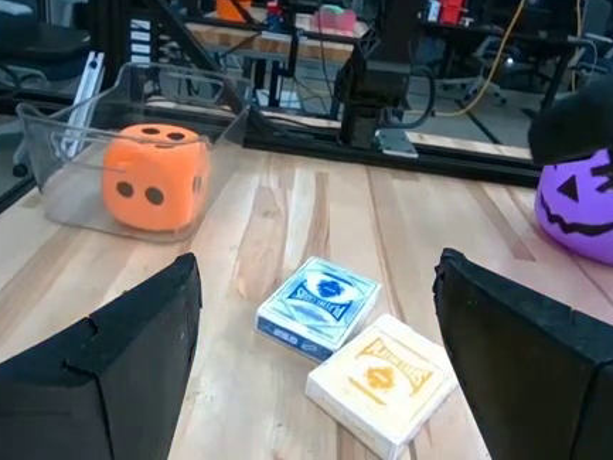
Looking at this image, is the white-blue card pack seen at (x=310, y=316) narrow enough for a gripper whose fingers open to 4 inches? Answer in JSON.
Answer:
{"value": true}
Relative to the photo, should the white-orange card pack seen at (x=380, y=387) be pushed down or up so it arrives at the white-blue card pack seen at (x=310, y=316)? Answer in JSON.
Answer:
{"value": "up"}
